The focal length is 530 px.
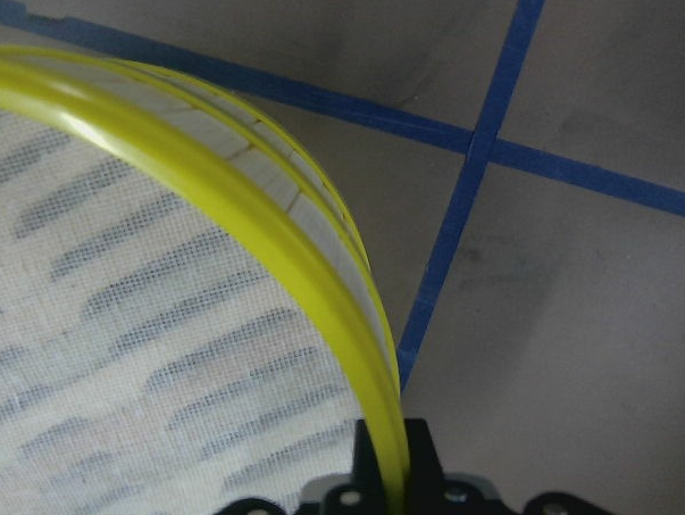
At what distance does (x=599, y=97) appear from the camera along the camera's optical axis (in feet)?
0.696

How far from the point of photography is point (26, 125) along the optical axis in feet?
0.439

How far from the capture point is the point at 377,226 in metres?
0.232

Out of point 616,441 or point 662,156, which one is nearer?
point 662,156

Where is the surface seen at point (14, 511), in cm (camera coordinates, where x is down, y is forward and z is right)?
(8.4, 17.5, -10.9)

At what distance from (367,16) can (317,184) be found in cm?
8.3

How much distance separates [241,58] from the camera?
21.1 centimetres

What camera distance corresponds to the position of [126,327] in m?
0.153

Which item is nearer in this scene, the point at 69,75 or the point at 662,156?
the point at 69,75

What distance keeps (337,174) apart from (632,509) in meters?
0.244

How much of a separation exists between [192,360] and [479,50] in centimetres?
15.9

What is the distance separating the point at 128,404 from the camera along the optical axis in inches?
6.37

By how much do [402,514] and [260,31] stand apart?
0.177 metres

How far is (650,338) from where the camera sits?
0.814 feet

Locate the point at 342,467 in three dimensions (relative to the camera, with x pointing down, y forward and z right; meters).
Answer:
(0.066, 0.164, 0.000)

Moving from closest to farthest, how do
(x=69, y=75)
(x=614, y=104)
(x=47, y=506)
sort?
(x=69, y=75)
(x=47, y=506)
(x=614, y=104)

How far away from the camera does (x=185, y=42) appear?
209mm

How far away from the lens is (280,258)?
0.108m

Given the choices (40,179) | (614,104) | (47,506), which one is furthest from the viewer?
(614,104)

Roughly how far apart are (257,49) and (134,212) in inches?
3.96

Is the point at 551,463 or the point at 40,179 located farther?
the point at 551,463

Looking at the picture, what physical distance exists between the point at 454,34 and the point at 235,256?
13.0 centimetres

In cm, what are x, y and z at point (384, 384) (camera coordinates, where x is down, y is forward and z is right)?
(2.9, 11.9, 1.0)
